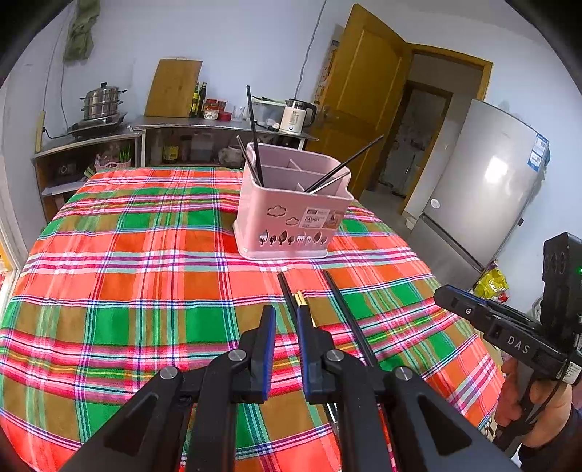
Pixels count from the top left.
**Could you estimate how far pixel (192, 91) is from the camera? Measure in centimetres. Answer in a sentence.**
The distance from the camera to pixel (192, 91) is 110.8 cm.

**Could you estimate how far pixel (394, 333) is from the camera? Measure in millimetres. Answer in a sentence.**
Seen from the camera, pixel (394, 333) lies at a depth of 270 mm.

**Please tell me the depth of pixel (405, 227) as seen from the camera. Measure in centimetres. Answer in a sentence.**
The distance from the camera to pixel (405, 227) is 259.3 cm.

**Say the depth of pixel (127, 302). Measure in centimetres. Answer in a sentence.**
The depth of pixel (127, 302) is 19.8 cm.

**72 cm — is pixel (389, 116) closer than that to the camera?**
no

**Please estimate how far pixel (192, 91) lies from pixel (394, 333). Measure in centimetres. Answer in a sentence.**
Measured point to point, pixel (192, 91) and pixel (394, 333) are 167.2 cm apart.

